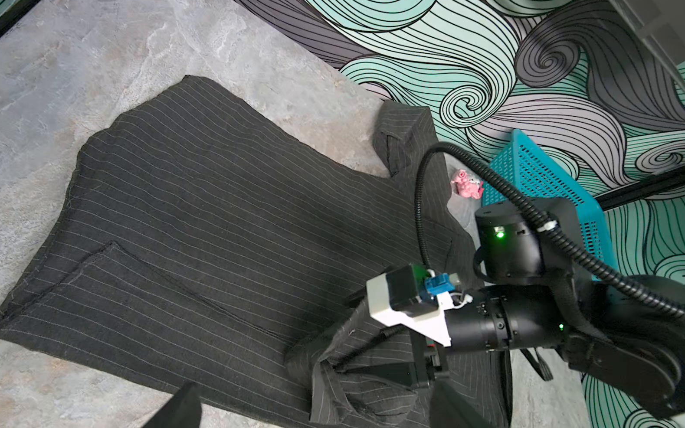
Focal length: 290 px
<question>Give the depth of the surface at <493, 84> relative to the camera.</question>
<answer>0.643 m</answer>
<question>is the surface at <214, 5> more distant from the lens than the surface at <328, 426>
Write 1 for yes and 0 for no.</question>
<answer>1</answer>
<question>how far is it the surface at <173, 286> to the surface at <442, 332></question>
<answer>0.276 m</answer>
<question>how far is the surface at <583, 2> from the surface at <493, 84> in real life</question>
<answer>0.160 m</answer>
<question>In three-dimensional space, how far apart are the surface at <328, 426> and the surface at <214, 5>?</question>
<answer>0.625 m</answer>
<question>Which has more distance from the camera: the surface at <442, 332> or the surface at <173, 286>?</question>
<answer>The surface at <173, 286></answer>
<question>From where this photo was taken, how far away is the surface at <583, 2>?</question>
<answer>0.519 m</answer>
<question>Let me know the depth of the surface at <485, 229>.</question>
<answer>0.272 m</answer>
